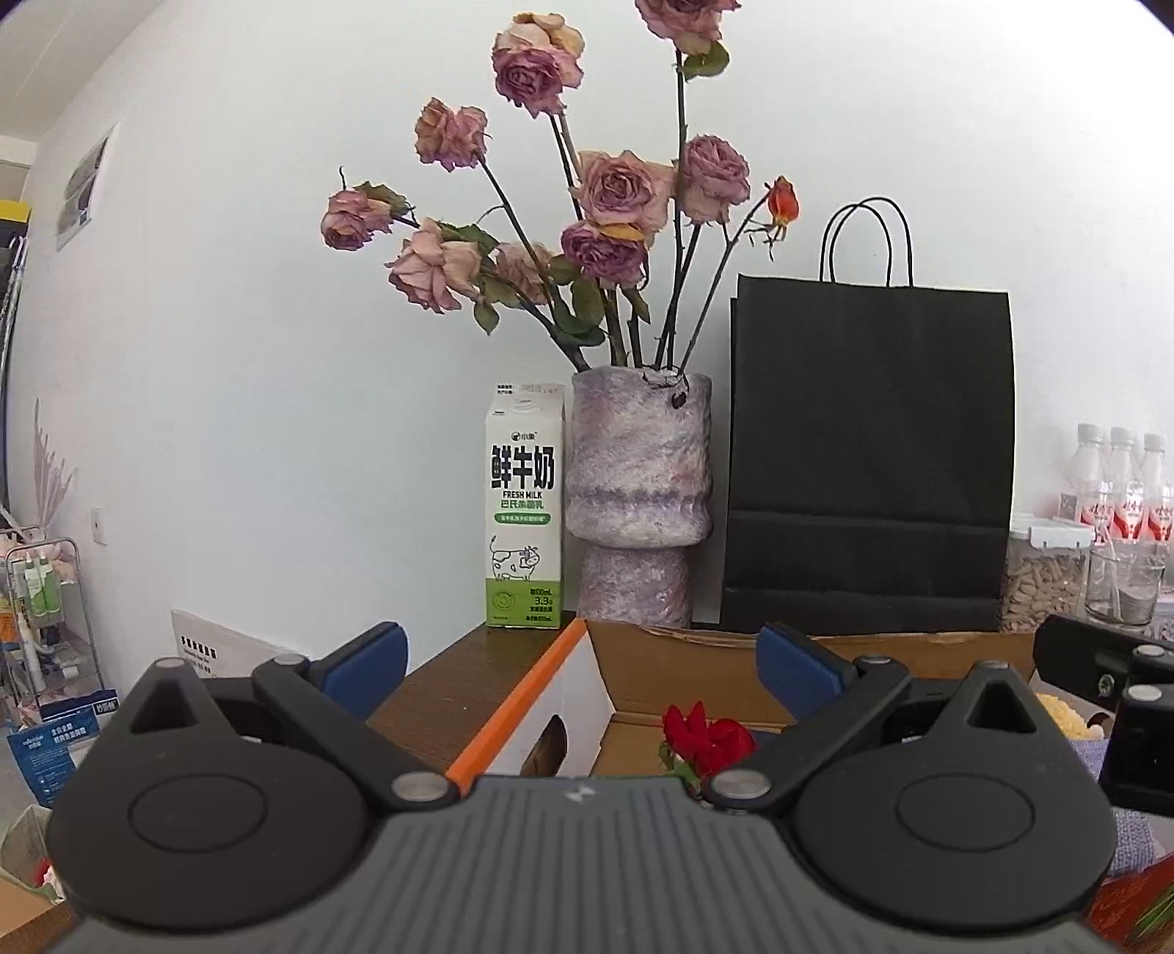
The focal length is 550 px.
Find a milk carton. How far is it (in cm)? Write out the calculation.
Position in the image: (523, 507)
Endpoints: (522, 626), (525, 383)
Span in pixels = √((525 - 522)² + (626 - 383)²) = 243 px
Real span ≈ 23.2 cm
Distance from the camera = focal length · real span / span in pixels = 550 · 23.2 / 243 = 52.5 cm
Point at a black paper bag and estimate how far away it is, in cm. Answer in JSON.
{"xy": [870, 456], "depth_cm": 40.0}
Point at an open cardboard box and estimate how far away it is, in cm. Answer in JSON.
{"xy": [661, 661], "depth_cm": 32.3}
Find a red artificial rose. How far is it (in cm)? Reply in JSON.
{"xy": [709, 738], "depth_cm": 19.1}
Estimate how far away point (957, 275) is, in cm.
44.5
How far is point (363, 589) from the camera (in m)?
0.686
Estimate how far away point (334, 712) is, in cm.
7.5
